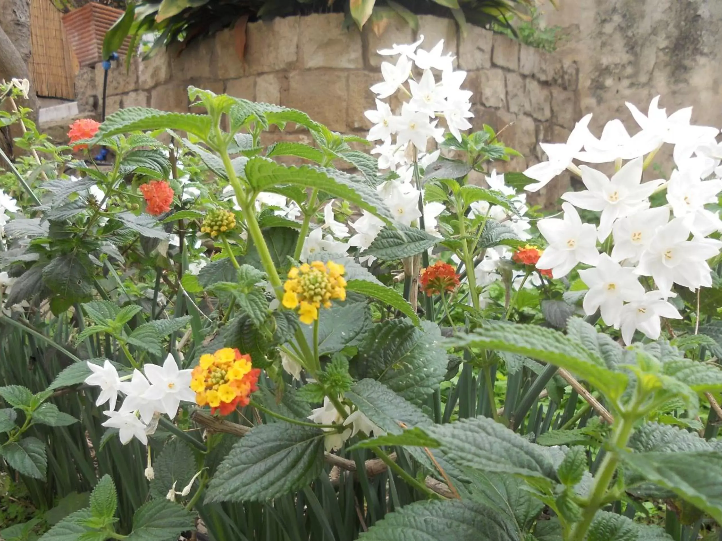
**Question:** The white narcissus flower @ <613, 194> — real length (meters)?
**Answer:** 0.039 m

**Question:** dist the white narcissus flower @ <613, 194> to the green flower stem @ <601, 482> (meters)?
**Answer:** 0.115 m

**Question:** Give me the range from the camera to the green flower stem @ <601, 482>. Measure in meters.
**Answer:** 0.262 m

